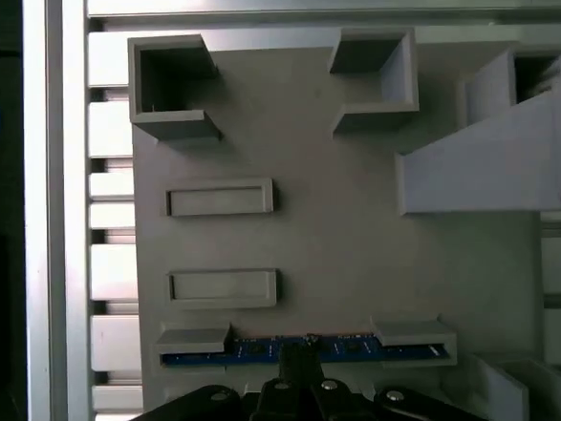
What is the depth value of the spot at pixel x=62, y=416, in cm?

It's about 20.9 cm away.

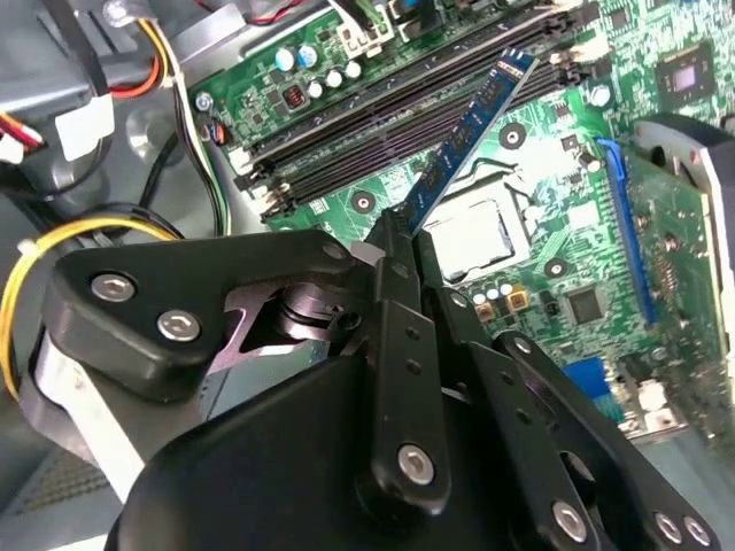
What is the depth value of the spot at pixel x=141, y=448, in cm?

It's about 6.5 cm away.

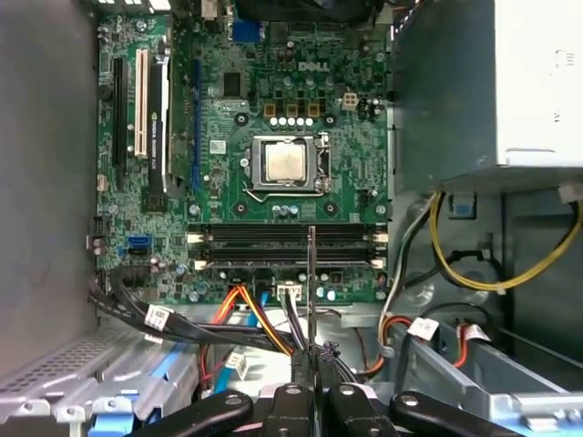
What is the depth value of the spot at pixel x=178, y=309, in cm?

It's about 30.1 cm away.

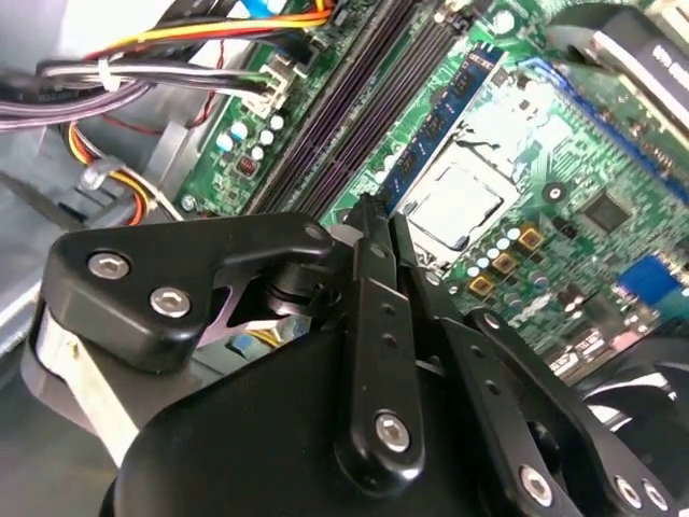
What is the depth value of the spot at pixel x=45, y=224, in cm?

It's about 16.2 cm away.

